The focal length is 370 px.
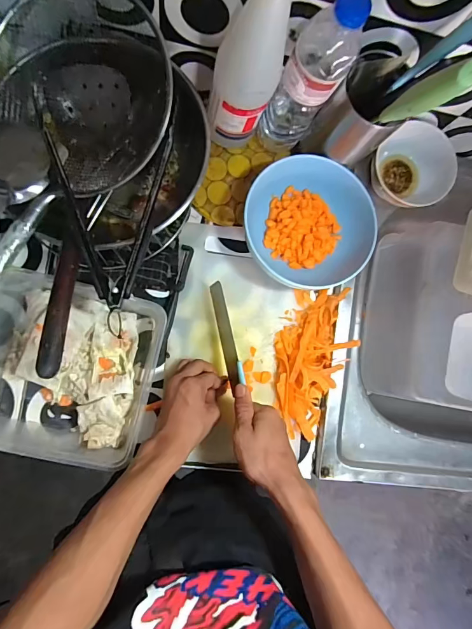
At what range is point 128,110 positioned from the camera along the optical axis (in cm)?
45.1

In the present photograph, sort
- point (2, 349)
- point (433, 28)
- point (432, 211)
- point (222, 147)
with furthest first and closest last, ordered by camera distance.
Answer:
point (432, 211)
point (222, 147)
point (2, 349)
point (433, 28)

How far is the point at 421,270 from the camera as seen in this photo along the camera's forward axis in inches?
21.34

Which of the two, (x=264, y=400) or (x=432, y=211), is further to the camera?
(x=432, y=211)

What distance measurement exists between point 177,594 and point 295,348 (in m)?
0.307

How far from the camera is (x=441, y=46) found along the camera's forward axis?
0.358 meters

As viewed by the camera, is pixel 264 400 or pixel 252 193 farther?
pixel 264 400

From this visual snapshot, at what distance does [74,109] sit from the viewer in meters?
0.445

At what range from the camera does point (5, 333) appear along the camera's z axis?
458 millimetres

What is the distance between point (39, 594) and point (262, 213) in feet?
1.501

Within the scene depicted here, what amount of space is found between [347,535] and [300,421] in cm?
104.5

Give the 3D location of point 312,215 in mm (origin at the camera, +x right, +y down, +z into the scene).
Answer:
(105, -136, 514)

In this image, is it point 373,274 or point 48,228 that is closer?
point 48,228

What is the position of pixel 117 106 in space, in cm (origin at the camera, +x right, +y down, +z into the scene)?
(-14.6, -25.6, 45.1)

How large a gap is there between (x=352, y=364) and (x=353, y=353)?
0.015 m

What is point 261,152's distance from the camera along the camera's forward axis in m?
0.533

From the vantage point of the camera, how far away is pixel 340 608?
318mm

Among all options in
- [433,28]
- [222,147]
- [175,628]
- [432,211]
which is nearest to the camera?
[175,628]

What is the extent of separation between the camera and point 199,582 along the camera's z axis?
13.24 inches

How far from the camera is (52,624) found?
0.917ft

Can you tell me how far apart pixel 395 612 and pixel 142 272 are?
1546mm

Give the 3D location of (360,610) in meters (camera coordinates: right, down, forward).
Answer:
(0.104, 0.246, 0.316)

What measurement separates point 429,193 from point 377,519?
125.7 cm
